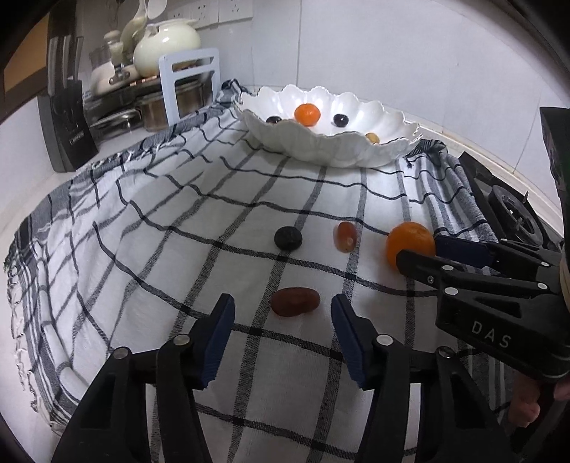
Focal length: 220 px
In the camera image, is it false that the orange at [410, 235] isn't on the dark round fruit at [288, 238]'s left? No.
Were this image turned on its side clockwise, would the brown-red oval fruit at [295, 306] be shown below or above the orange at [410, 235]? Above.
